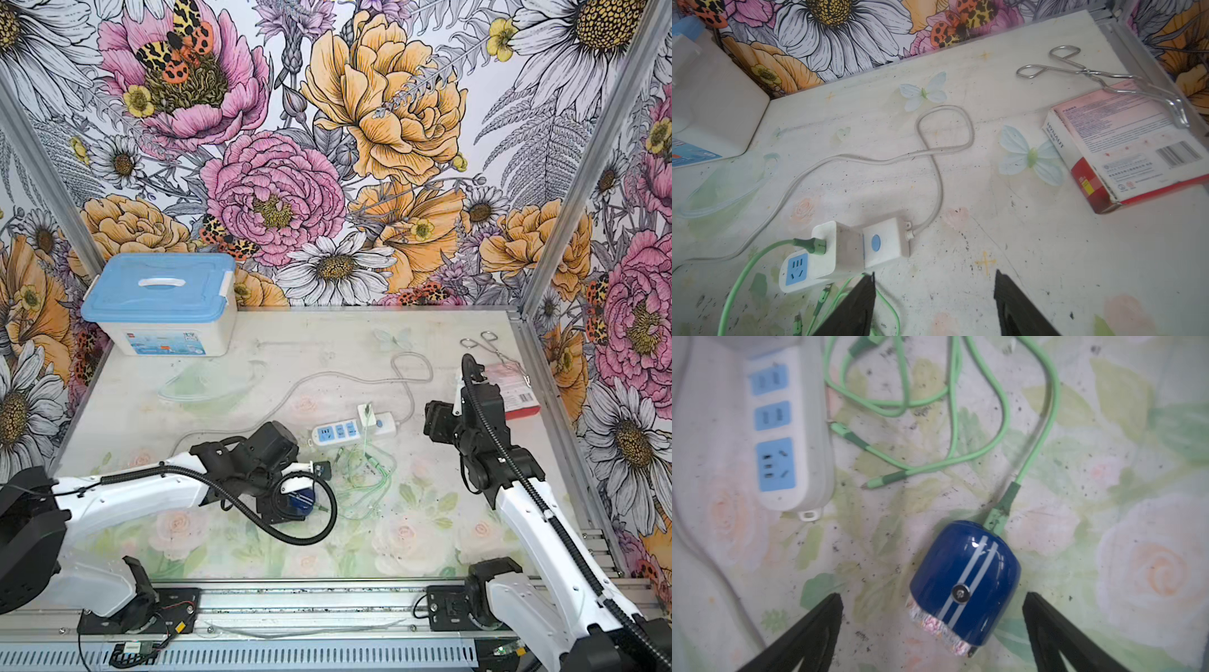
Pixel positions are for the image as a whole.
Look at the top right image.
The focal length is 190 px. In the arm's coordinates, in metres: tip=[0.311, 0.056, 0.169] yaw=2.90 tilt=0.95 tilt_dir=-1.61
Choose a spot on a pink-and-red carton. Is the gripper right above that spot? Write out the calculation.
Pink-and-red carton: at (1125, 146)
Going straight down, the gripper lands at: (971, 278)
Gap right in the picture ≈ 0.188 m
Gap up in the picture ≈ 0.131 m
Picture right, in the arm's axes = (cos(yaw), sin(yaw)) = (cos(2.90), sin(2.90)) = (-0.971, 0.239)
Picture up, in the arm's axes = (-sin(yaw), cos(yaw)) = (-0.239, -0.971)
Move = gap right × picture right + gap up × picture up = 0.188 × (-0.971, 0.239) + 0.131 × (-0.239, -0.971) = (-0.214, -0.082) m
Goal = tip + move = (0.311, 0.056) + (-0.214, -0.082) = (0.097, -0.026) m
Distance to move = √((-0.214)² + (-0.082)²) = 0.229 m
Lined up (within 0.02 m)? 0.229 ≥ 0.02, so no
